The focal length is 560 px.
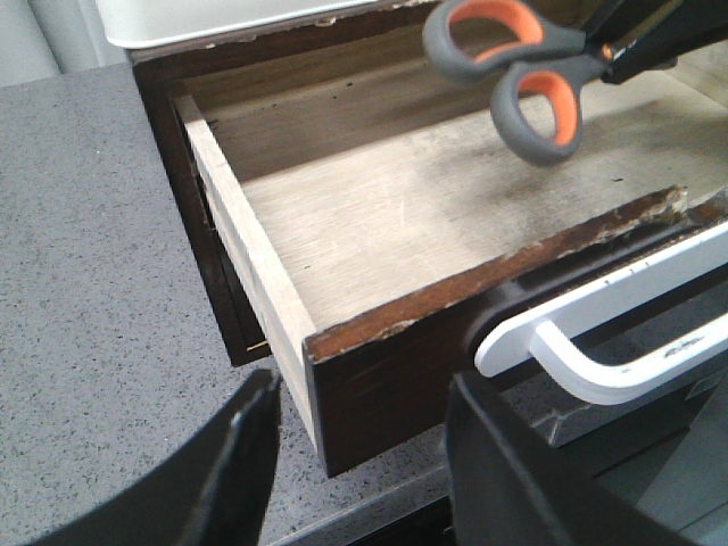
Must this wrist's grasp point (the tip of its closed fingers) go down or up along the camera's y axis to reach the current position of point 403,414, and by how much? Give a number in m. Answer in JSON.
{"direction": "down", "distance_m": 0.022}

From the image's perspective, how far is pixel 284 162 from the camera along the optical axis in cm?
32.2

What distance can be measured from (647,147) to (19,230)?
1.575 feet

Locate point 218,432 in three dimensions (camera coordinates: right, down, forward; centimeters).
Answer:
(-2.2, 2.7, 8.4)

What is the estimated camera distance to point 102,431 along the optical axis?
0.34 metres

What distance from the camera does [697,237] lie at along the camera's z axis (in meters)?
0.20

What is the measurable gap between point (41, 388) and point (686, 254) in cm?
36.8

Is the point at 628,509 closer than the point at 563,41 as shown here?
Yes

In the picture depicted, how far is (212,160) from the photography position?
226 mm

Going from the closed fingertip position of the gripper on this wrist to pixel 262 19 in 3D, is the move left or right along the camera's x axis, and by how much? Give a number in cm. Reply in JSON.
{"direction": "left", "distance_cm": 4.3}

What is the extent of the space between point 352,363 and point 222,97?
219 mm

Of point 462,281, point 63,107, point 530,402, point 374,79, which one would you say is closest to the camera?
point 462,281

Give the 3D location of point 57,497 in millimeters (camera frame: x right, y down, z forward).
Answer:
(-168, 136, 310)

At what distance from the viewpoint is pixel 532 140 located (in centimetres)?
21.9

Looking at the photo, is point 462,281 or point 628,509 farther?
point 462,281

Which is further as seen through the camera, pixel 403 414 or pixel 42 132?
pixel 42 132

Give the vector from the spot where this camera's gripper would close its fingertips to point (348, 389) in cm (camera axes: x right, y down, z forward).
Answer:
(-0.4, 0.7, 4.4)

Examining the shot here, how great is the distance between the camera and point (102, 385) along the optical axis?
1.186 feet

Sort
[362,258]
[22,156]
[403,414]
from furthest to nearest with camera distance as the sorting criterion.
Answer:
[22,156] → [362,258] → [403,414]

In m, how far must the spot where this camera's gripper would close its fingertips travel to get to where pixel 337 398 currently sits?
0.05

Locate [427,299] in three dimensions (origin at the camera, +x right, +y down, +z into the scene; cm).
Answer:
(1.8, 1.4, 15.9)

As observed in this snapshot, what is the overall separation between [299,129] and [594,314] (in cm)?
21.2

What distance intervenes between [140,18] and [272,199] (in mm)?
110

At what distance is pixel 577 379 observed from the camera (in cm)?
17.2

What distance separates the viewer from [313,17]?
9.73 inches

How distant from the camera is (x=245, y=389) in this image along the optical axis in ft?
0.33

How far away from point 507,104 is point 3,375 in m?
0.35
